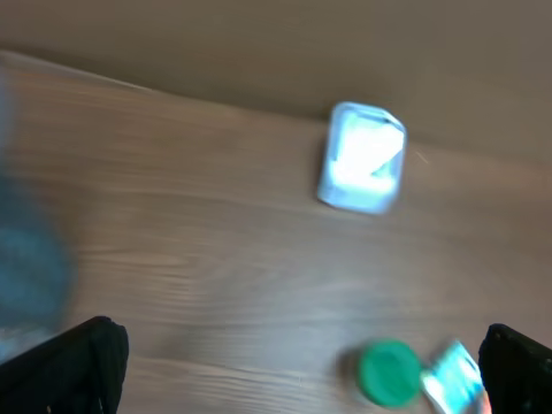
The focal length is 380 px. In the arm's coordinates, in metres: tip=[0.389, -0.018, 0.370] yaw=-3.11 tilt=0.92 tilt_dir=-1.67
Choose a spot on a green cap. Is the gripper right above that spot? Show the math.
Green cap: at (389, 366)
Going straight down, the gripper lands at: (241, 376)
Offset right in the picture ≈ 0.145 m
Offset up in the picture ≈ 0.009 m
Picture right, in the arm's axes = (cos(yaw), sin(yaw)) = (cos(-3.11), sin(-3.11)) = (-1.000, -0.032)
Picture up, in the arm's axes = (-sin(yaw), cos(yaw)) = (0.032, -1.000)
Move = offset right × picture right + offset up × picture up = 0.145 × (-1.000, -0.032) + 0.009 × (0.032, -1.000) = (-0.145, -0.014) m
Goal = tip + move = (0.389, -0.018) + (-0.145, -0.014) = (0.244, -0.032) m
Distance to move = √((-0.145)² + (-0.014)²) = 0.146 m
Lined up (within 0.02 m)? 0.146 ≥ 0.02, so no
